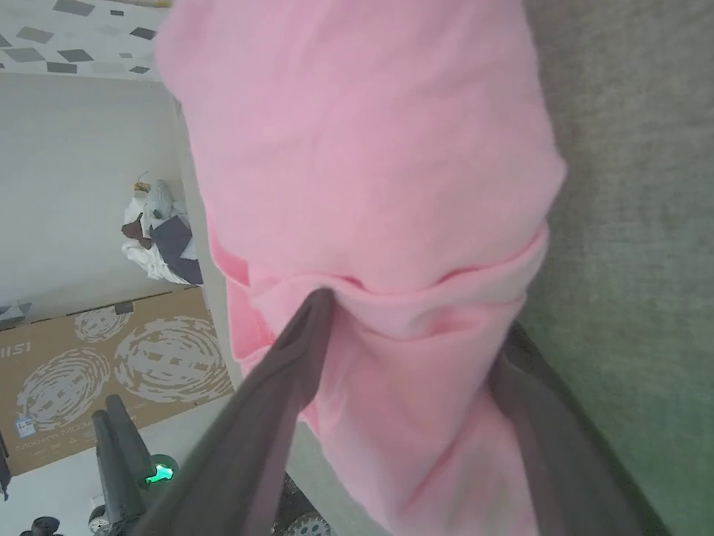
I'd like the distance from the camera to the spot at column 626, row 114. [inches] 2.7 inches.
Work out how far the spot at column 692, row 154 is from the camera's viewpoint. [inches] 2.4 inches.
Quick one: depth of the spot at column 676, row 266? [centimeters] 6.6 centimeters.
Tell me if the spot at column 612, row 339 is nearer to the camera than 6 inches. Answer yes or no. Yes.
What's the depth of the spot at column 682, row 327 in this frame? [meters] 0.067 meters.
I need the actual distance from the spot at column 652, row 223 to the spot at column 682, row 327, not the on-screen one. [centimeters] 2.1 centimeters.
